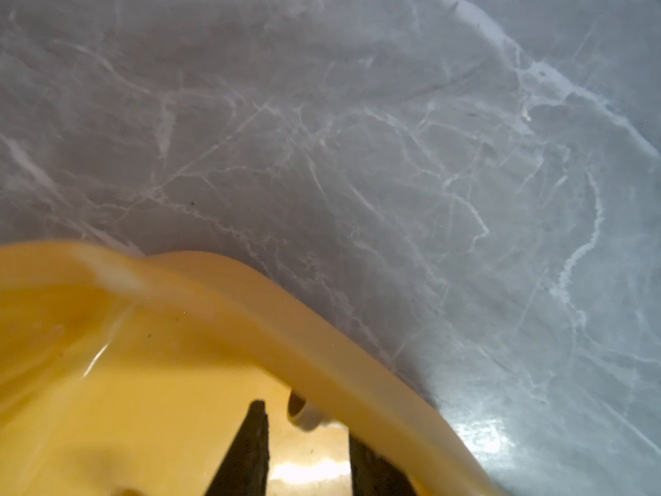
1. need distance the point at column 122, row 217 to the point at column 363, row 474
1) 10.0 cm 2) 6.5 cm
1) 10.0 cm
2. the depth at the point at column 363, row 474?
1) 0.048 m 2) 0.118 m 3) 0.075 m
3) 0.075 m
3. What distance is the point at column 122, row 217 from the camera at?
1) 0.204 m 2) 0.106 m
2) 0.106 m
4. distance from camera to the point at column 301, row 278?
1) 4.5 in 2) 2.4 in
1) 4.5 in
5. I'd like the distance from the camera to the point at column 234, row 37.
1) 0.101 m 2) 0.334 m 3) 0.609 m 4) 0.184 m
1) 0.101 m
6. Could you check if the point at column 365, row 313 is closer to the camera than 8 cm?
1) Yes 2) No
2) No
